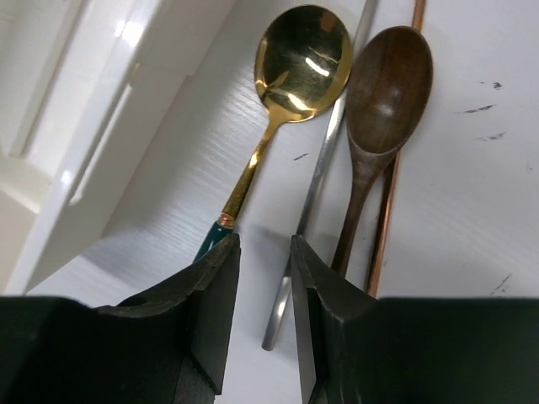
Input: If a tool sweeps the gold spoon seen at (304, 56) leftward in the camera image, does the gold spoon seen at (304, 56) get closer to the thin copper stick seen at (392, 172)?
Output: no
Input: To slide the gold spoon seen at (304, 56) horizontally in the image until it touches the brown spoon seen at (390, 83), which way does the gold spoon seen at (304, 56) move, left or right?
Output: right
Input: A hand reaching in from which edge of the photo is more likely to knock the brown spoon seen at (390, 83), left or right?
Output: right
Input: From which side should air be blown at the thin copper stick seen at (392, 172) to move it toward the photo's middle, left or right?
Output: right
